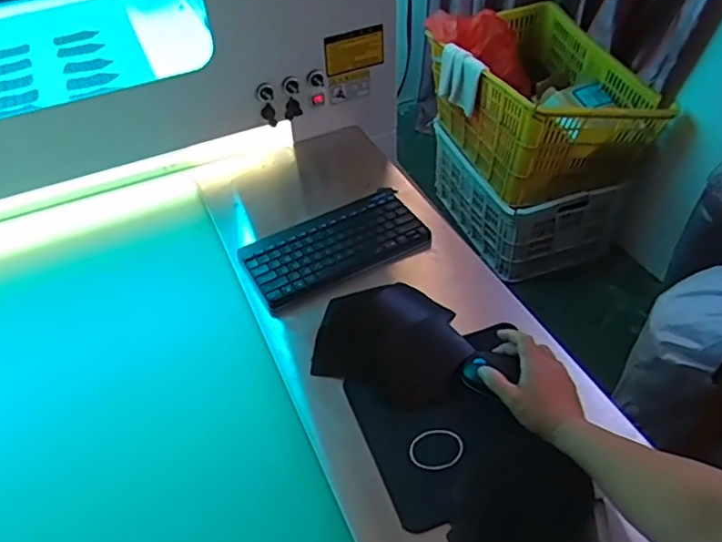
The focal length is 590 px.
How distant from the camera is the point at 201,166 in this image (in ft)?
3.631

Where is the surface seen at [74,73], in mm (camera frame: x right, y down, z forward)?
(-760, -524, 1502)

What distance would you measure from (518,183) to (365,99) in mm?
802

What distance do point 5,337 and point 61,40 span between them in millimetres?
1077

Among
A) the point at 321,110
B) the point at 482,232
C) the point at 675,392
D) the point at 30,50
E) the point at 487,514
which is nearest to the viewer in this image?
the point at 487,514

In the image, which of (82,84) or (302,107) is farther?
(82,84)

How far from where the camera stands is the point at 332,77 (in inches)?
43.47

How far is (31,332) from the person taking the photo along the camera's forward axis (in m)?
0.992

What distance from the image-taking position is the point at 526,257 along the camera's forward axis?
1.983 meters

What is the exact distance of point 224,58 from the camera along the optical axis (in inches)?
39.94

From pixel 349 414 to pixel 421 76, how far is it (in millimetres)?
2165

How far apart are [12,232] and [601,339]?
1670 millimetres

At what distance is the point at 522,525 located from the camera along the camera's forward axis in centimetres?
62.3

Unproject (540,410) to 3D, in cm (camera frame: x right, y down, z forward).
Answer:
(19.7, 15.3, 66.3)

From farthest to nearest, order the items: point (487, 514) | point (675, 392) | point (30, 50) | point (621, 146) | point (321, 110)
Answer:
point (621, 146) → point (30, 50) → point (675, 392) → point (321, 110) → point (487, 514)

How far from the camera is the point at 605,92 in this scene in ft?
6.275

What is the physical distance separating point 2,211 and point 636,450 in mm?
1047

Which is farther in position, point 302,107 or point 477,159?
point 477,159

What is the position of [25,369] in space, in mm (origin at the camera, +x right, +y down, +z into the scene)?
(-570, 166, 975)

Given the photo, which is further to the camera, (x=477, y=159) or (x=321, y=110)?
(x=477, y=159)

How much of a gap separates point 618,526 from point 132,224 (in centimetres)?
89.1

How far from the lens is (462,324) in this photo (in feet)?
2.707

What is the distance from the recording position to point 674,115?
175.5cm
